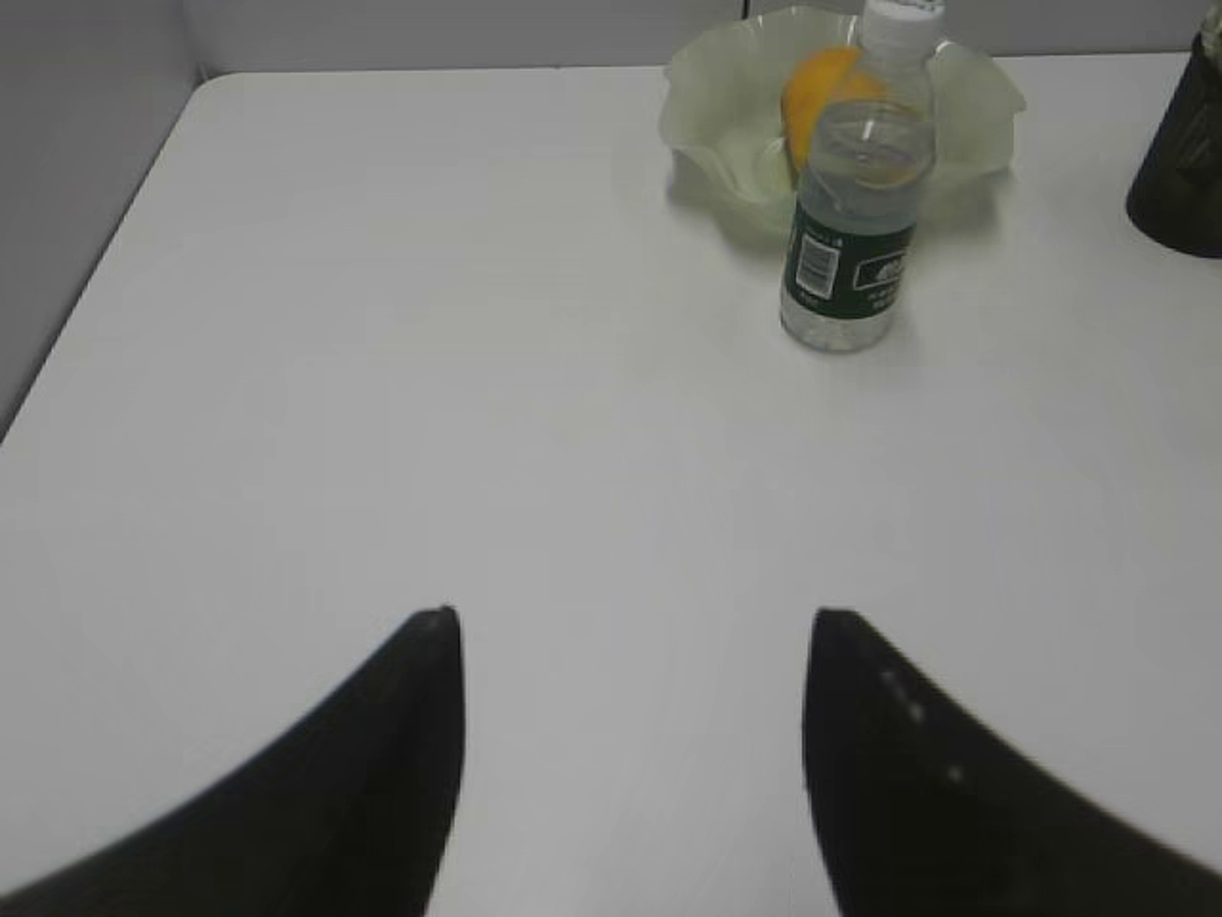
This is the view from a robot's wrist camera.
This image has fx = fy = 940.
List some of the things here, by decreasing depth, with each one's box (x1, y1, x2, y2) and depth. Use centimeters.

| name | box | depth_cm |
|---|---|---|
| pale green bowl | [661, 6, 1025, 235] | 59.6 |
| orange fruit | [781, 48, 884, 172] | 56.5 |
| clear plastic water bottle | [781, 0, 945, 352] | 40.9 |

